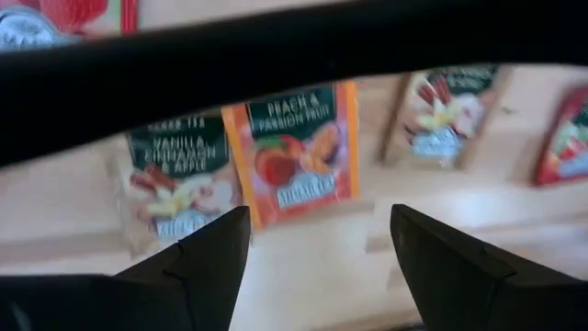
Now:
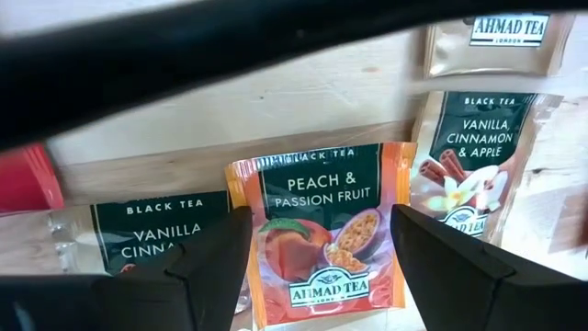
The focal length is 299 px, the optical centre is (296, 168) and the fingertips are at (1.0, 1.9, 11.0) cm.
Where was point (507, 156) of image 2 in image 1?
[486, 92]
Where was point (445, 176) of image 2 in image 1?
[434, 97]
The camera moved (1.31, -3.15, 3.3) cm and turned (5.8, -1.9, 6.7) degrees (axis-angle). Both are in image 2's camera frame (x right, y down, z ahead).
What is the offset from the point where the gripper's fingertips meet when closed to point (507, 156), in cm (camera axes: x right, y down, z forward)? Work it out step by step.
Match in image 1: (486, 92)
Lens distortion: small
With the camera's turn undone = (486, 92) rotated by (-5.8, 1.9, -6.7) degrees = (487, 100)
Shift in y = 100 - 156 = -56 px
Pixels from centre = 100 - 168 = -68 px
Depth = (focal length × move down - pixels from centre × move ahead) / shift = (299 × (-3.15) - (-68) × 3.3) / (-56) = (-941.85 - (-224.4)) / (-56) = -717.45 / (-56) = 12.8 cm
Right of the camera ≈ 9.2 cm
Down from the camera ≈ -0.5 cm
From the fingertips = (right, down, depth) - fingertips = (9.2, -0.5, 12.8) - (1.0, 1.9, 11.0) = (8.2, -2.4, 1.8) cm
Would closing now pinch that exact spot? no
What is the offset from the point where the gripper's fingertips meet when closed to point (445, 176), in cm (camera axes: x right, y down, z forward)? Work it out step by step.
Match in image 1: (434, 97)
Lens distortion: small
With the camera's turn undone = (434, 97) rotated by (-5.8, 1.9, -6.7) degrees = (436, 111)
Shift in y = 111 - 176 = -65 px
Pixels from centre = 111 - 168 = -57 px
Depth = (focal length × move down - pixels from centre × move ahead) / shift = (299 × (-3.15) - (-57) × 3.3) / (-65) = (-941.85 - (-188.1)) / (-65) = -753.75 / (-65) = 11.6 cm
Right of the camera = (x - centre x) × depth / focal length = (445 - 296) × 11.6 / 299 = 5.8 cm
Down from the camera = (y - centre y) × depth / focal length = (176 - 168) × 11.6 / 299 = 0.3 cm
From the fingertips = (right, down, depth) - fingertips = (5.8, 0.3, 11.6) - (1.0, 1.9, 11.0) = (4.8, -1.6, 0.6) cm
Would closing now pinch that exact spot? maybe
